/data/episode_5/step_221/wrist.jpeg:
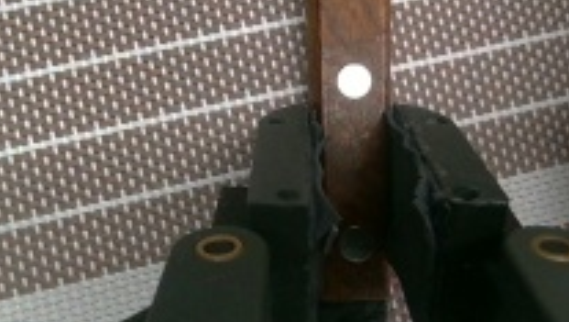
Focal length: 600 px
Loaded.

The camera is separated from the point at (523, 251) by sixty-nine millimetres.
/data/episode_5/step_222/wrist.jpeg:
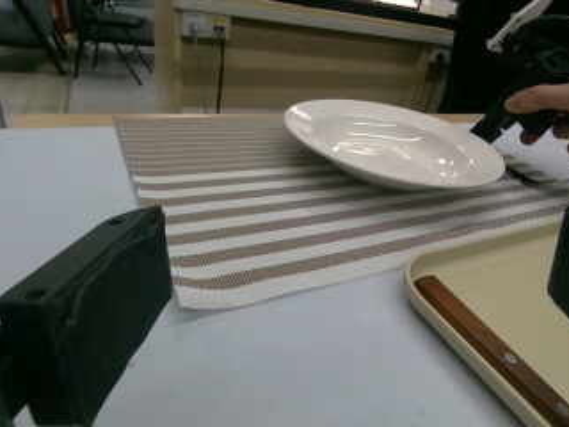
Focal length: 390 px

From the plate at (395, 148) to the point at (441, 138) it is fifty-two millimetres.
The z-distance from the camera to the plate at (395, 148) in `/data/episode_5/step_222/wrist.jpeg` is four hundred thirteen millimetres.
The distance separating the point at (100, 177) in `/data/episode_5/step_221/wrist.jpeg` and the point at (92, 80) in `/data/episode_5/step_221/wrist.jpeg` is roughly eighteen millimetres.
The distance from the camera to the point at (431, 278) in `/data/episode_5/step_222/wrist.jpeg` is two hundred sixteen millimetres.
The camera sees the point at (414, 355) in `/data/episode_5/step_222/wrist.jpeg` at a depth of one hundred eighty-five millimetres.
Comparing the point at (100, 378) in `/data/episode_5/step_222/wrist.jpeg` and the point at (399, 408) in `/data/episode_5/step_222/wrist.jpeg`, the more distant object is the point at (399, 408) in `/data/episode_5/step_222/wrist.jpeg`.
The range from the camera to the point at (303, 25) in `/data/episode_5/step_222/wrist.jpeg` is one thousand five hundred seventy millimetres.
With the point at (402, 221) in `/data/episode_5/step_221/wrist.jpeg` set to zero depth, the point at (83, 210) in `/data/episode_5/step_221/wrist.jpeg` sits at twenty millimetres.
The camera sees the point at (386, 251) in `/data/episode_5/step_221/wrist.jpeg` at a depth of ninety-five millimetres.
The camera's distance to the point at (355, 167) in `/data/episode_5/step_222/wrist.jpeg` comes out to two hundred ninety-one millimetres.
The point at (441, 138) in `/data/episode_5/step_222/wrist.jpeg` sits four hundred seven millimetres from the camera.
